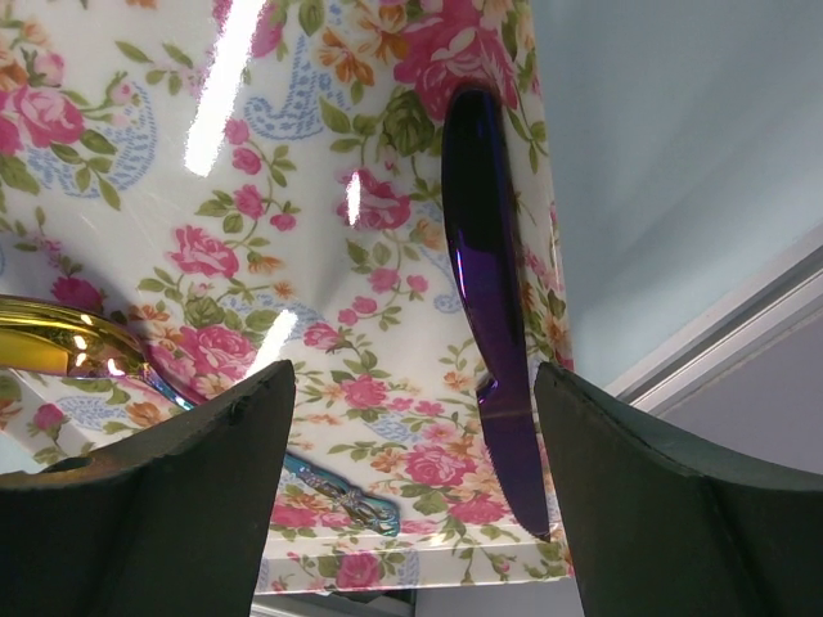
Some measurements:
### Is the thin blue-green handle at a distance of less than 19 centimetres from the tips of the gripper fingers? Reply YES or NO.
YES

### Exercise: find the lateral displacement from the fingertips to the dark purple knife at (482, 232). Use cm. Say it as you would aloud.
Right two centimetres

### How far in the gripper's pointing direction does the dark purple knife lie beyond the fingertips? Use cm. Say it as you would aloud.
Two centimetres

